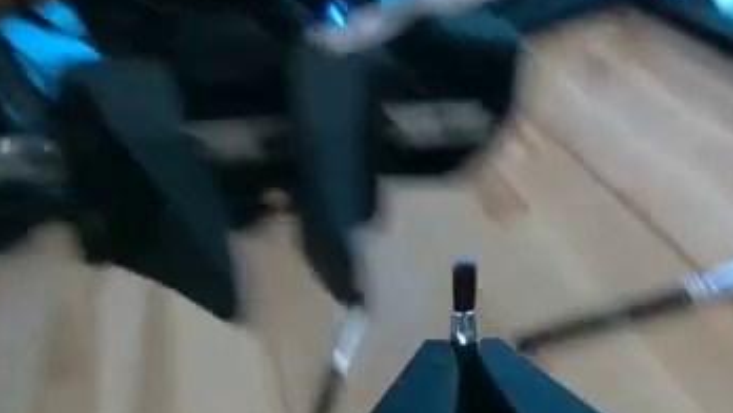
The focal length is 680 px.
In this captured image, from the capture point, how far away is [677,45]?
497 mm

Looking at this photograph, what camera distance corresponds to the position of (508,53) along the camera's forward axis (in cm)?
21.6

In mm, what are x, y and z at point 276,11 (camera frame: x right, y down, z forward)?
(-27, -60, 220)

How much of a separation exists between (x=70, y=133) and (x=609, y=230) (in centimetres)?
28.0

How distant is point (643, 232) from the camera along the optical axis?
355 mm

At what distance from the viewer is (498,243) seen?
0.383 meters

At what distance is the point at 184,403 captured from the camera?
1.160ft

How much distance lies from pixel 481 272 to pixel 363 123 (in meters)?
0.200

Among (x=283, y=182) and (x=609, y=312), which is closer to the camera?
(x=283, y=182)

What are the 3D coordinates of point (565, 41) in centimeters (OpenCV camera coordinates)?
(16.0, -13.2, 55.1)

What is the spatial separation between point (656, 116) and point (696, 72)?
0.060 metres

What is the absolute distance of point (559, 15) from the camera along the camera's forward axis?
0.568 meters

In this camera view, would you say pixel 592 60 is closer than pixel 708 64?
No

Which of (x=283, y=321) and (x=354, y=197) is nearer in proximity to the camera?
(x=354, y=197)

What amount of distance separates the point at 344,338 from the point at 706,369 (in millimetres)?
175

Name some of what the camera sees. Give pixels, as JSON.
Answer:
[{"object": "thin makeup brush", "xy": [466, 315]}]

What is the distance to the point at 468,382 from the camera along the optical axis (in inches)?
3.73

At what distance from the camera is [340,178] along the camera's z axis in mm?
168
